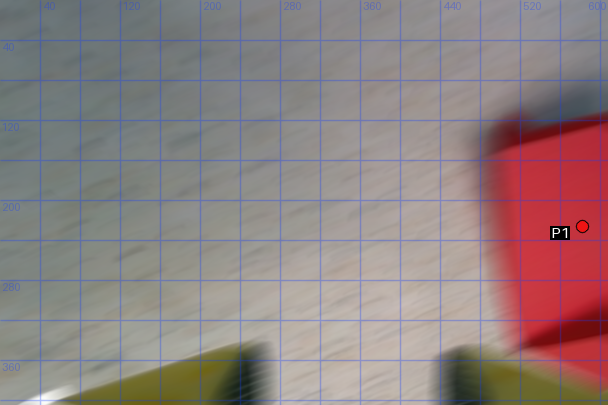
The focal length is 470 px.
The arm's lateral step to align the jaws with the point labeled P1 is one hundred ten millimetres to the right.
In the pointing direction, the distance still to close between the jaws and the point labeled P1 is one hundred twenty-nine millimetres.
